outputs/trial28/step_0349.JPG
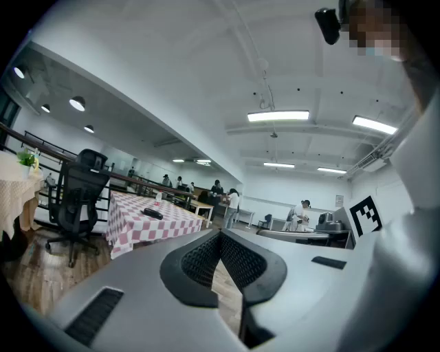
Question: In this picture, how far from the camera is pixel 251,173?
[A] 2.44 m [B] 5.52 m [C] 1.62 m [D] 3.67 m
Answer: [B] 5.52 m

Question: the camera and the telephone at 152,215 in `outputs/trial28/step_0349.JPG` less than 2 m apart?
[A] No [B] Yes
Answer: [B] Yes

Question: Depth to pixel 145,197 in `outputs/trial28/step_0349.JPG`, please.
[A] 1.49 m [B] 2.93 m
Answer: [A] 1.49 m

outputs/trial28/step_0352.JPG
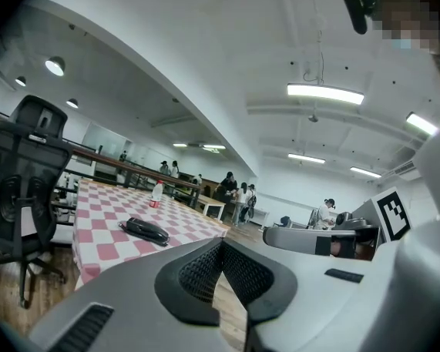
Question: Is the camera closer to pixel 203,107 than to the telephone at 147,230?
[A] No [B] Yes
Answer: [A] No

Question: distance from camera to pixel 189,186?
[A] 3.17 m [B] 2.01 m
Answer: [B] 2.01 m

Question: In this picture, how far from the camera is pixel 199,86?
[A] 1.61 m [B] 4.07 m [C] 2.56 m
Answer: [A] 1.61 m

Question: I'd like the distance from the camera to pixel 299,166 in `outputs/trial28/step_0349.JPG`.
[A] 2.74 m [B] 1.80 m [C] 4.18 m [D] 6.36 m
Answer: [C] 4.18 m

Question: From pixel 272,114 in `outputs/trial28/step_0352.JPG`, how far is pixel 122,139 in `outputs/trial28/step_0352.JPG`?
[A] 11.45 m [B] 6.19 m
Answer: [B] 6.19 m

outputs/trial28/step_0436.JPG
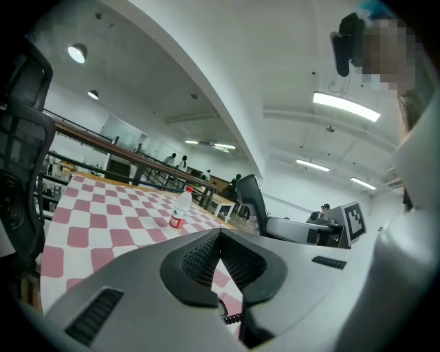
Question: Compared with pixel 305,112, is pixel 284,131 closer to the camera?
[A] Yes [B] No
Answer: [B] No

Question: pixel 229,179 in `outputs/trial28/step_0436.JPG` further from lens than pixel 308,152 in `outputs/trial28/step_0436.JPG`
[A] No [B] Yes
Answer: [B] Yes

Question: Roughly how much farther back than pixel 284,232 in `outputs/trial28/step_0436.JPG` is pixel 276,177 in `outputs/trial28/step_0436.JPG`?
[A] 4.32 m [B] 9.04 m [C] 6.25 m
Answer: [A] 4.32 m

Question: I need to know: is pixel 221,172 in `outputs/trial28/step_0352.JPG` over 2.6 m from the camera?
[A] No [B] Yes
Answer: [B] Yes

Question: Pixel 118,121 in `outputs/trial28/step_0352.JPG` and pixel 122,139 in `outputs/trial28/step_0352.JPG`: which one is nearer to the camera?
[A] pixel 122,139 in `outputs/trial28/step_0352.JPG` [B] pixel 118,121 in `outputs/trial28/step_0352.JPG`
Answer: [B] pixel 118,121 in `outputs/trial28/step_0352.JPG`

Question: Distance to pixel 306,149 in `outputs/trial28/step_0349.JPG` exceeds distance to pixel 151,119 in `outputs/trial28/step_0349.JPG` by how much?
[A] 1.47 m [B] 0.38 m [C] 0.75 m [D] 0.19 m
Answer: [A] 1.47 m

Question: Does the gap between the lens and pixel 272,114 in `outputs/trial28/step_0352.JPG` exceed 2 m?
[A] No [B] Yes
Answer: [B] Yes

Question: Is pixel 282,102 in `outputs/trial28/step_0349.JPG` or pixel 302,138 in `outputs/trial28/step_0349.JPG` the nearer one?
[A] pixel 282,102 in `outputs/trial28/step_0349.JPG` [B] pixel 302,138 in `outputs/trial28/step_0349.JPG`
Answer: [A] pixel 282,102 in `outputs/trial28/step_0349.JPG`

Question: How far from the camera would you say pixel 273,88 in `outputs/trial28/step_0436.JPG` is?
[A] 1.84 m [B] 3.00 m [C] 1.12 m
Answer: [A] 1.84 m

